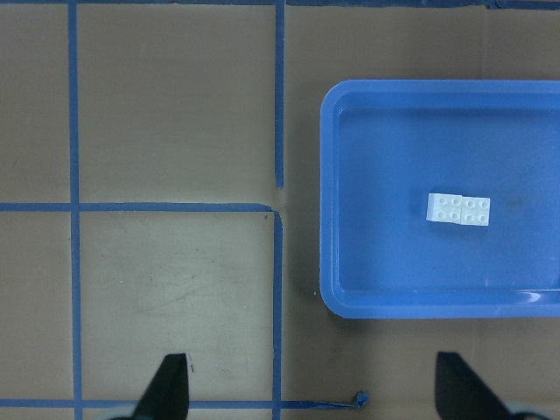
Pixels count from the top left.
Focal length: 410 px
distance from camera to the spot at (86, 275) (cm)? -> 48.2
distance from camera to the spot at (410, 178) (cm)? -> 48.0
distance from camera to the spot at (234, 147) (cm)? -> 47.7
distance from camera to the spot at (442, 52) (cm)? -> 47.4
